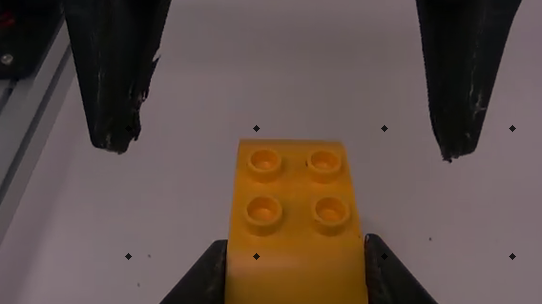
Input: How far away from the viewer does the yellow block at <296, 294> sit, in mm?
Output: Depth: 81 mm.
